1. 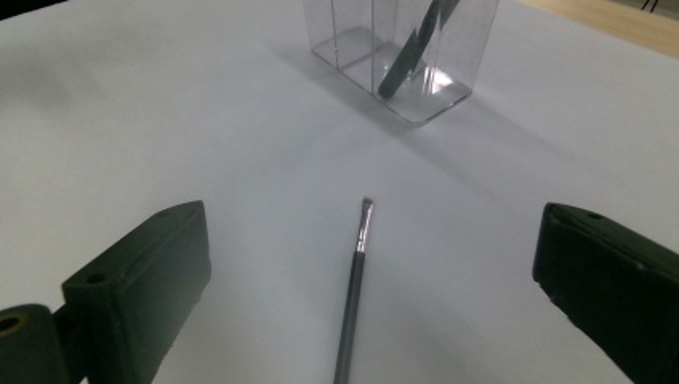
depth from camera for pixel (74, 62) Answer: Approximately 306 mm.
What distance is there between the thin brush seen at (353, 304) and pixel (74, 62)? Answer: 329 mm
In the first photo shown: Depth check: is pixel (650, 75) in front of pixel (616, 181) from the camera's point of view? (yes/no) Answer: No.
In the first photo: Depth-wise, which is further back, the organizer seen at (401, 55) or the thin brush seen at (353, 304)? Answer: The organizer is deeper.
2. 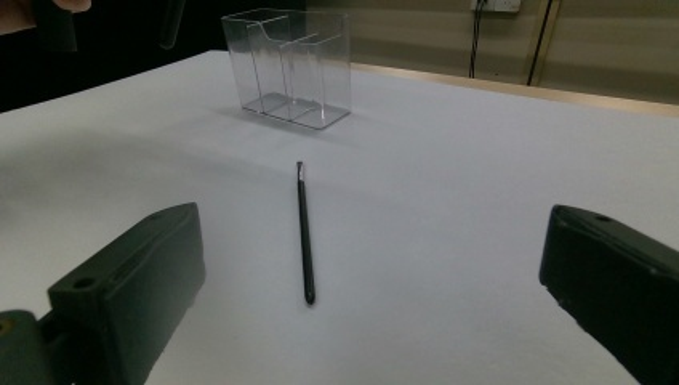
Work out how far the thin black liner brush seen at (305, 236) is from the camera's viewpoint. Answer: Depth: 223 mm.
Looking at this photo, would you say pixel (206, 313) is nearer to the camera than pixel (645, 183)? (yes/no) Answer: Yes.
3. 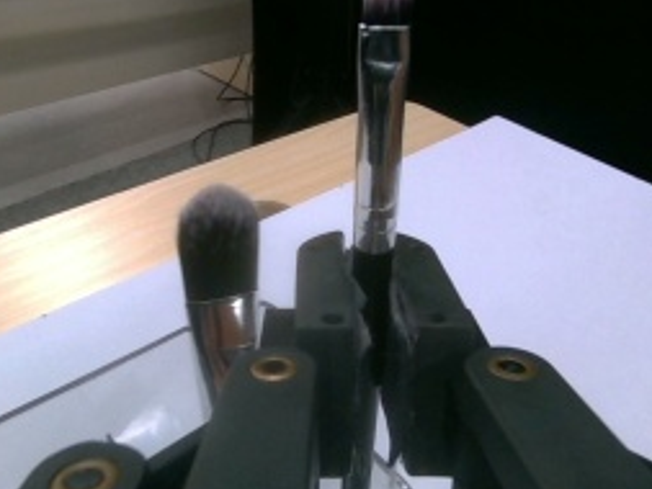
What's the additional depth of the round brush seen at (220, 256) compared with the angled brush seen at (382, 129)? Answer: That's about 39 mm.
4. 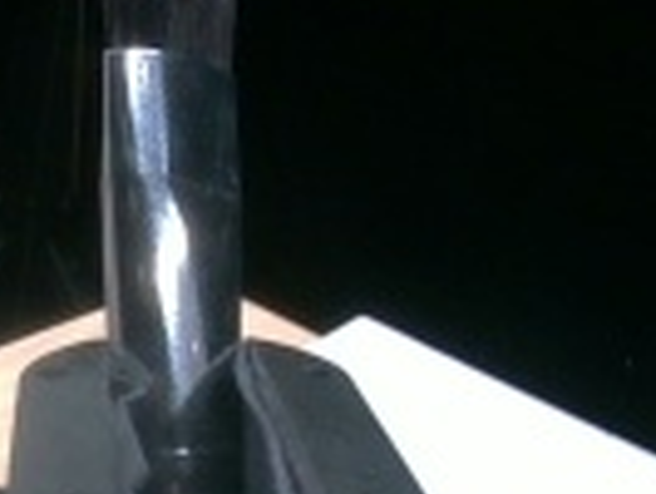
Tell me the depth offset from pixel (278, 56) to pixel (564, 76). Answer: Looks like -172 mm.
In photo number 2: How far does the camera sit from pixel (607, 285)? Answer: Maybe 71 mm.
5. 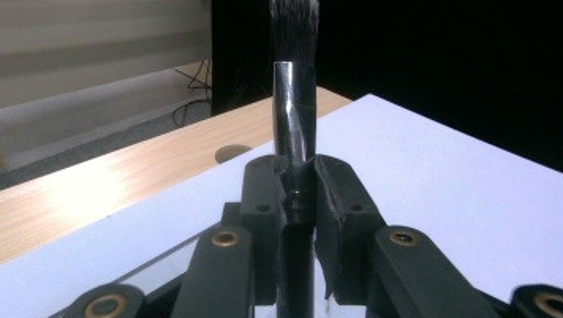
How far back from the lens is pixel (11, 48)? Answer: The depth is 1026 mm.
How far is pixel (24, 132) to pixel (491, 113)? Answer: I get 1607 mm.
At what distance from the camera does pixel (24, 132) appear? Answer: Close to 1321 mm.
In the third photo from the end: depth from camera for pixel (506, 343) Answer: Around 278 mm.
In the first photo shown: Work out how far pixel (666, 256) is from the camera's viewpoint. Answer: Approximately 64 mm.
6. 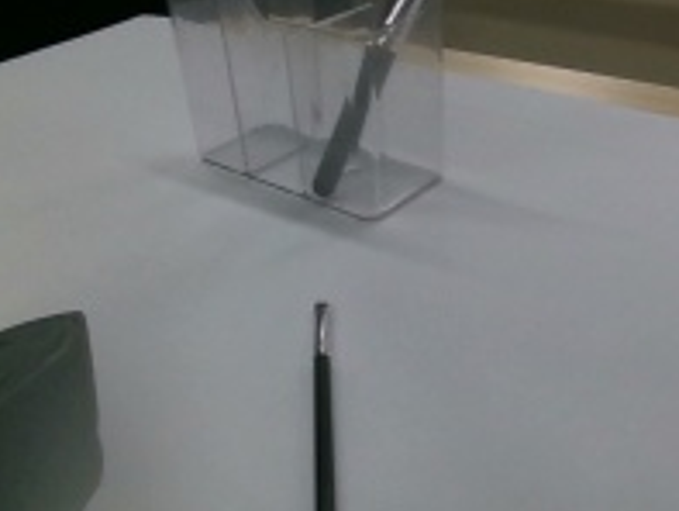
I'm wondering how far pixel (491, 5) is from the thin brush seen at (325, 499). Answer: It comes to 1553 mm.
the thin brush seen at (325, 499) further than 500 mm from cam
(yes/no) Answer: No.
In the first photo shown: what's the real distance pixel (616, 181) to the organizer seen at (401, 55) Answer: About 136 mm apart.
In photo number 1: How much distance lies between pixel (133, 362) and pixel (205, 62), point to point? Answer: Around 274 mm.
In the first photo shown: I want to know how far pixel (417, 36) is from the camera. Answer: Approximately 177 mm.
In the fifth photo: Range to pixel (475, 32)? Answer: Approximately 813 mm.
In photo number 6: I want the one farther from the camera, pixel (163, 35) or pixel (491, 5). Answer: That would be pixel (491, 5).
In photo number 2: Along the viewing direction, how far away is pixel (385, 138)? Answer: Close to 334 mm.
